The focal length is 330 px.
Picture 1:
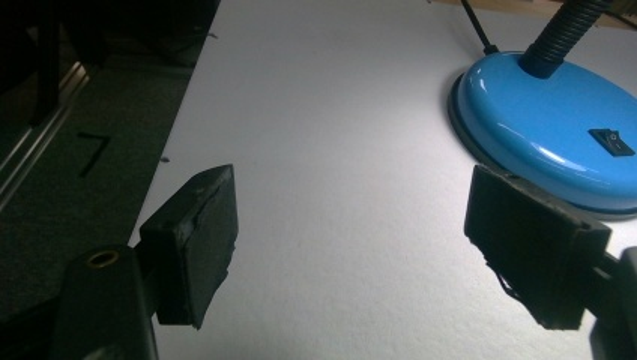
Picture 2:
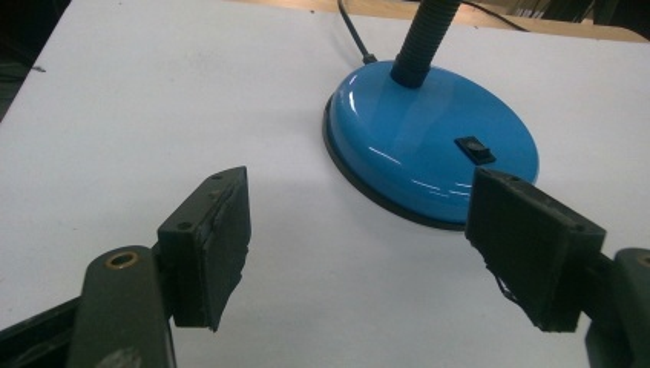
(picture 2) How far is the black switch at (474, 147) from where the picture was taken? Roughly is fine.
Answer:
19 centimeters
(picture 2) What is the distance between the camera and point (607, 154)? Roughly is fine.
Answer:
26 centimeters
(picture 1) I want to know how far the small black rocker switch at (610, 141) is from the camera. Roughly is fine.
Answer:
19 centimeters
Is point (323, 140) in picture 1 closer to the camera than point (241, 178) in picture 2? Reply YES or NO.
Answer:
NO
